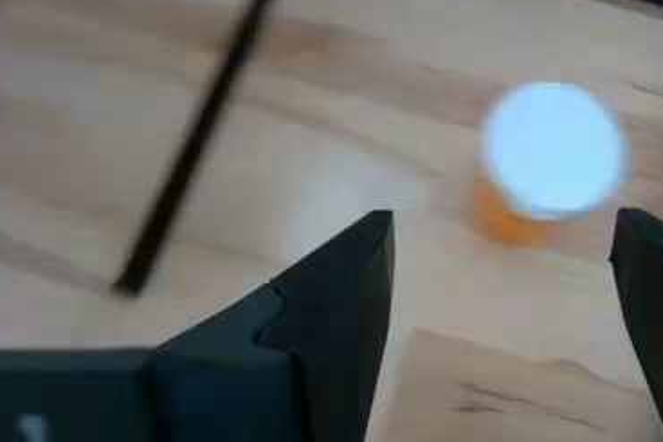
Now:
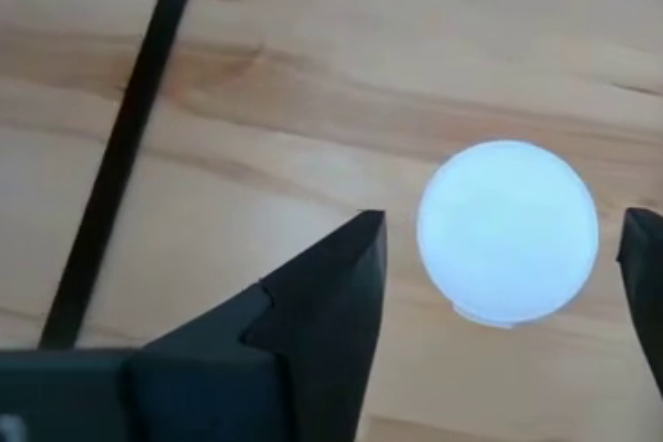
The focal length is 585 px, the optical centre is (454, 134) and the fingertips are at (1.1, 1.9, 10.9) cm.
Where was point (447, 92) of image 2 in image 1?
[485, 76]
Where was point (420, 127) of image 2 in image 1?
[461, 101]
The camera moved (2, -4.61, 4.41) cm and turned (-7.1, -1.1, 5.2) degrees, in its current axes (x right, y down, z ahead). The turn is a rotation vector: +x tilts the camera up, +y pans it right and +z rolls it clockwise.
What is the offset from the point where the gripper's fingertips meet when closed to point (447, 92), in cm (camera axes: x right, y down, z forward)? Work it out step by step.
Same point in image 1: (485, 76)
Lens distortion: small
Corrected for the turn = (485, 76) rotated by (7.1, 1.1, -5.2) degrees = (488, -2)
Parallax in y = -2 - 92 = -94 px
Pixels from centre = -2 - 134 = -136 px
Depth = (focal length · move down - pixels from centre · move ahead) / parallax = (585 · (-4.61) - (-136) · 4.41) / (-94) = (-2696.85 - (-599.76)) / (-94) = -2097.09 / (-94) = 22.3 cm
Right of the camera = (x - centre x) · depth / focal length = (447 - 454) · 22.3 / 585 = -0.3 cm
Down from the camera = (y - centre y) · depth / focal length = (92 - 134) · 22.3 / 585 = -1.6 cm
From the fingertips = (right, down, depth) - fingertips = (-0.3, -1.6, 22.3) - (1.1, 1.9, 10.9) = (-1.4, -3.5, 11.4) cm
Would the fingertips close on that exact spot? no
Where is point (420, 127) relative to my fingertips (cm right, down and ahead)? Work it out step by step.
Same point in image 1: (461, 101)
Lens distortion: small
Corrected for the turn = (461, 101) rotated by (7.1, 1.1, -5.2) degrees = (466, 26)
Parallax in y = 26 - 127 = -101 px
Pixels from centre = 26 - 134 = -108 px
Depth = (focal length · move down - pixels from centre · move ahead) / parallax = (585 · (-4.61) - (-108) · 4.41) / (-101) = (-2696.85 - (-476.28)) / (-101) = -2220.57 / (-101) = 22.0 cm
Right of the camera = (x - centre x) · depth / focal length = (420 - 454) · 22.0 / 585 = -1.3 cm
Down from the camera = (y - centre y) · depth / focal length = (127 - 134) · 22.0 / 585 = -0.3 cm
From the fingertips = (right, down, depth) - fingertips = (-1.3, -0.3, 22.0) - (1.1, 1.9, 10.9) = (-2.4, -2.2, 11.1) cm
Would the fingertips close on that exact spot? no
